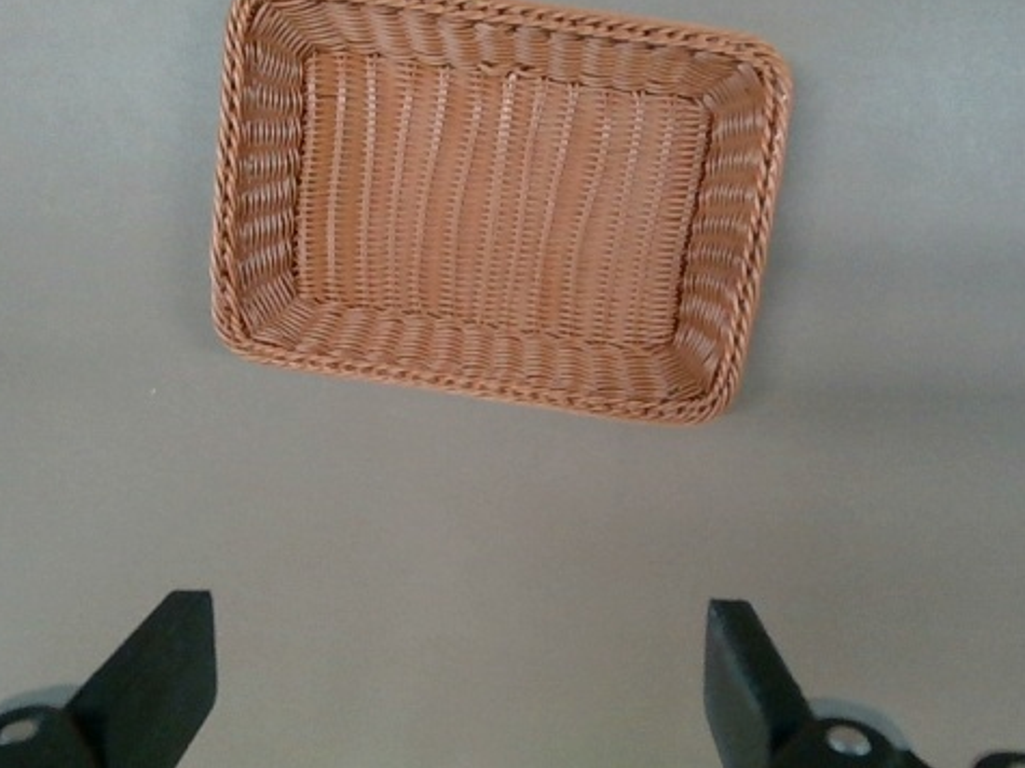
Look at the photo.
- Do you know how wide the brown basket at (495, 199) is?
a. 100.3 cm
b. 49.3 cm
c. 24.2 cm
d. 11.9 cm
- c. 24.2 cm
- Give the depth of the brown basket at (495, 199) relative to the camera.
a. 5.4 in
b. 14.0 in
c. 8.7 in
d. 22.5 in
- d. 22.5 in
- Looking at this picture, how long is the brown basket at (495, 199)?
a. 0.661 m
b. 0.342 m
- b. 0.342 m
